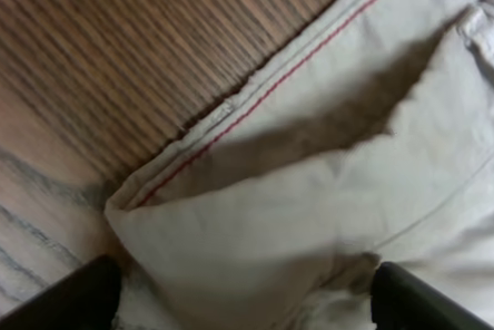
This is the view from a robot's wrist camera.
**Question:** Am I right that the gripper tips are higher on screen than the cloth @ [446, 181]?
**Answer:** No.

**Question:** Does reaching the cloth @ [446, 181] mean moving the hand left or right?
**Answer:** Right.

